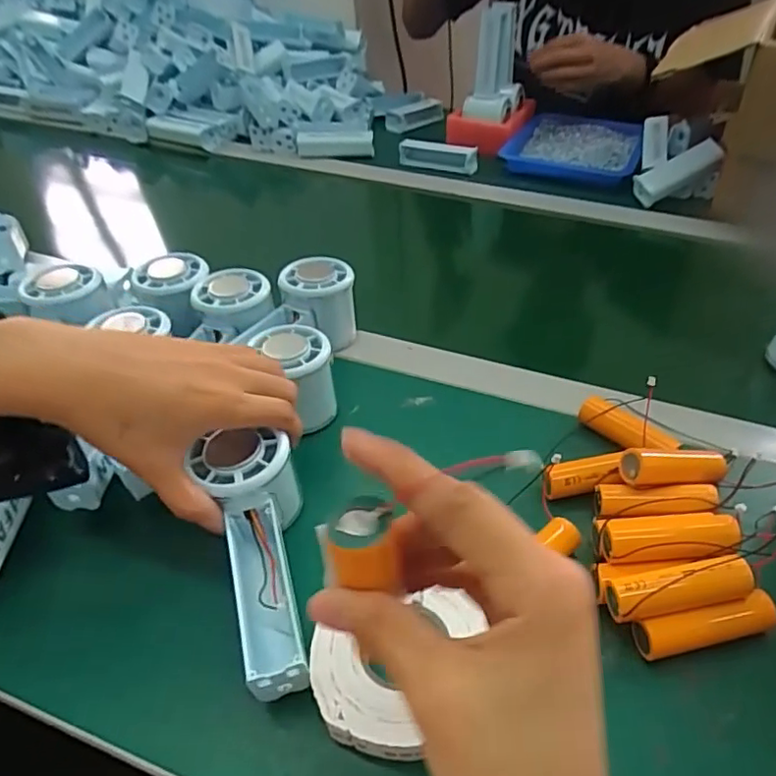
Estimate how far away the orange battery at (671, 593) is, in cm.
29.9
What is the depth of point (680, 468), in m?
0.361
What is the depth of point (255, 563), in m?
0.290
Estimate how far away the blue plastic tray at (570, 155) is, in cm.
82.8
